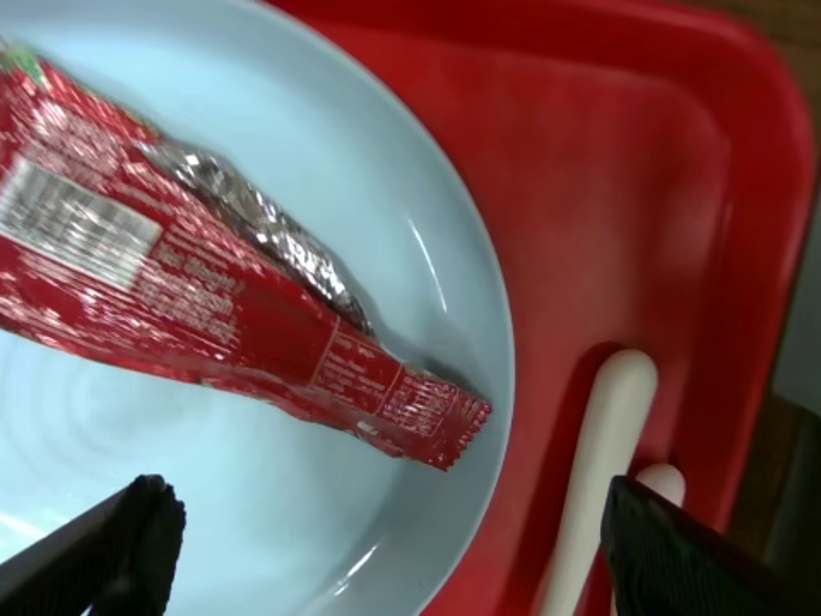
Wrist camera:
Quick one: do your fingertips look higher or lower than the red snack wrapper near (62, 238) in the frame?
Lower

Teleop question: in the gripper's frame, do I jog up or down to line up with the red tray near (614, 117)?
Up

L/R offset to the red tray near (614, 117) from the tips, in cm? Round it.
Right 6 cm

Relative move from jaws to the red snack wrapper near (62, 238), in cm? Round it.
Left 7 cm, up 3 cm and forward 4 cm

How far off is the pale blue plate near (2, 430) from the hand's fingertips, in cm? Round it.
About 10 cm

